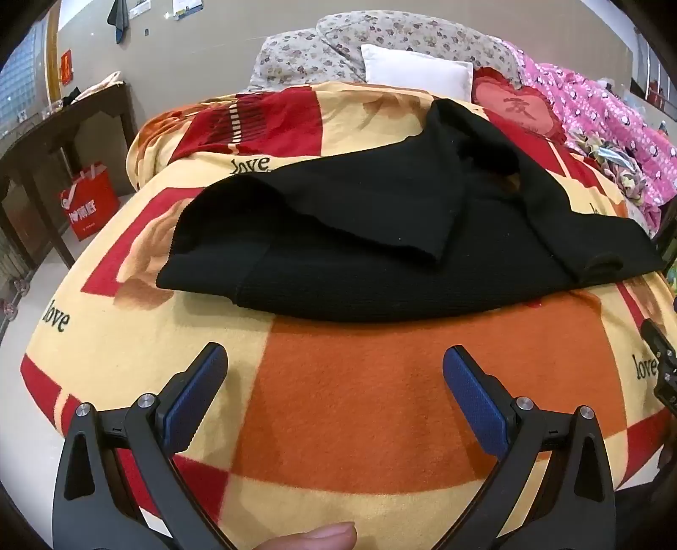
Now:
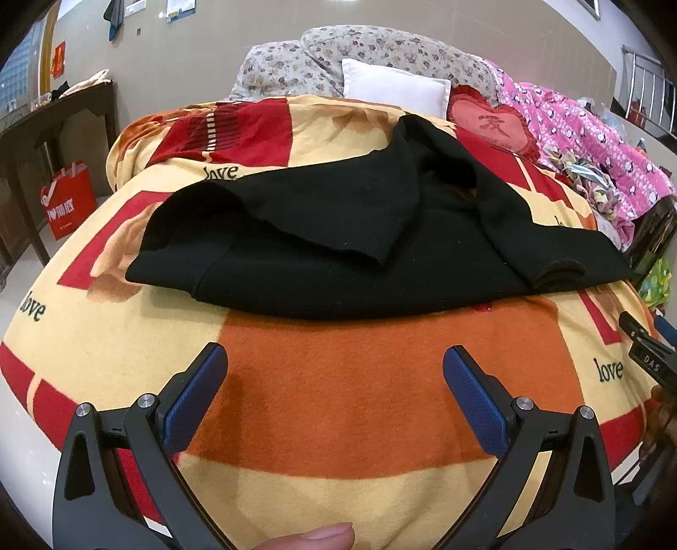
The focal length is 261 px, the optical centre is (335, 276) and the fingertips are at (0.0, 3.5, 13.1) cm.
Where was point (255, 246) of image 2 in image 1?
[299, 243]
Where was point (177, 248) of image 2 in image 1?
[210, 249]
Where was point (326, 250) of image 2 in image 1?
[378, 246]
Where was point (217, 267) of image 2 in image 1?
[259, 269]
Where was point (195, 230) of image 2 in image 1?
[230, 228]
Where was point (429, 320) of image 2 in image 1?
[484, 319]
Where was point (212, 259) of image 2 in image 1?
[252, 260]
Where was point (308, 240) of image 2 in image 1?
[357, 236]
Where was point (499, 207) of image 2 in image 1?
[542, 196]
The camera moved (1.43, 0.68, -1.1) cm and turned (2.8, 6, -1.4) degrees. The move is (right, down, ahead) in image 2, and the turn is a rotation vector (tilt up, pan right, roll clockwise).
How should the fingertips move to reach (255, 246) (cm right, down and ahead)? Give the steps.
Same point in image 1: (299, 243)
Lens distortion: too large to triangulate
Estimated depth ~ 16.0 cm
Right of the camera = (x - centre x) * depth / focal length = (255 - 335) * 16.0 / 261 = -4.9 cm
Down from the camera = (y - centre y) * depth / focal length = (246 - 276) * 16.0 / 261 = -1.8 cm
From the fingertips = (right, down, depth) - fingertips = (-4.9, -1.8, 16.0) - (0.0, 3.5, 13.1) = (-4.9, -5.3, 2.9) cm
Would closing now pinch that exact spot? no
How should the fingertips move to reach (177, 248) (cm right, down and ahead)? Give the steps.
Same point in image 1: (210, 249)
Lens distortion: too large to triangulate
Estimated depth ~ 14.7 cm
Right of the camera ~ -10.3 cm
Down from the camera ~ -1.8 cm
From the fingertips = (right, down, depth) - fingertips = (-10.3, -1.8, 14.7) - (0.0, 3.5, 13.1) = (-10.3, -5.3, 1.6) cm
Would closing now pinch that exact spot? no
